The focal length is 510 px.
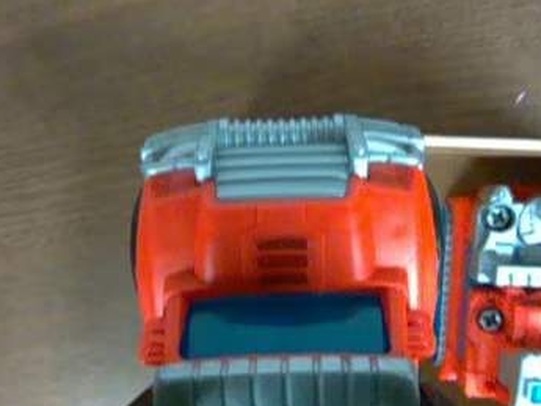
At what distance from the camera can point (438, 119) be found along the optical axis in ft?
0.858

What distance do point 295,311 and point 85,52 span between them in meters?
0.254

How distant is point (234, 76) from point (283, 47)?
3.0 centimetres

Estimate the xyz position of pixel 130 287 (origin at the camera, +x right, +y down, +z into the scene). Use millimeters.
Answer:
(-79, 49, 294)

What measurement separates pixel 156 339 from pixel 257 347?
1.8 centimetres

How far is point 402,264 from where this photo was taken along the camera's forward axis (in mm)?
86

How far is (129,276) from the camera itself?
0.294 meters

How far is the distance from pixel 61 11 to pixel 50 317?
0.570ft

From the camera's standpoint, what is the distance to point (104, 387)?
301 millimetres

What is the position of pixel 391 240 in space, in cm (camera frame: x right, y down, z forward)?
(2.1, 0.7, 8.7)

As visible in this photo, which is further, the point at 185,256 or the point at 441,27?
the point at 441,27

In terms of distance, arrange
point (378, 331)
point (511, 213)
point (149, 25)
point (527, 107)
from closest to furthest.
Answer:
point (378, 331) < point (511, 213) < point (527, 107) < point (149, 25)

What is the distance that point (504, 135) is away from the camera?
25.7cm

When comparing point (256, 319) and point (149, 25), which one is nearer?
point (256, 319)

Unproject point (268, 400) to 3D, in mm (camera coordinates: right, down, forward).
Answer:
(0, 29, 74)

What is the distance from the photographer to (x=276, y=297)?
84 millimetres

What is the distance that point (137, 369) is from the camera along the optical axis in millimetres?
296

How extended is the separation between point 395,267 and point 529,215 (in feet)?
0.467

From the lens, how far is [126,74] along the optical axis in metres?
0.287

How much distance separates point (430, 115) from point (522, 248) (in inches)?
3.51

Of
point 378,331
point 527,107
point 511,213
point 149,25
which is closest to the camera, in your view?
point 378,331

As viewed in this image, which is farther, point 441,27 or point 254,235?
point 441,27

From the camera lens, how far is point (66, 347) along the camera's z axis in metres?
0.303
